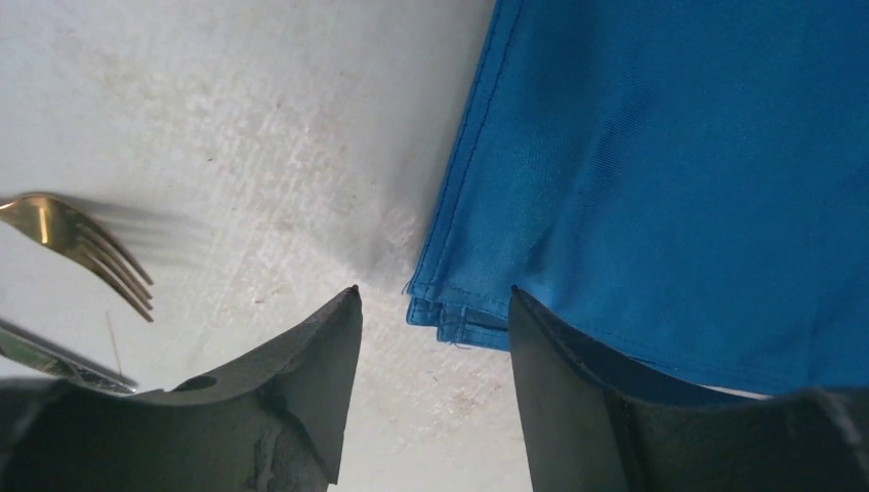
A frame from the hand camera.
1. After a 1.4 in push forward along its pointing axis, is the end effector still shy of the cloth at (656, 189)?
No
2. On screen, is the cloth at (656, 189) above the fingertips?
Yes
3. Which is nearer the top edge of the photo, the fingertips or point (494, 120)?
Point (494, 120)
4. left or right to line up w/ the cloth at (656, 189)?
Right
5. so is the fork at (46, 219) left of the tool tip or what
Yes
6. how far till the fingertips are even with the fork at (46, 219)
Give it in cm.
1.6 cm
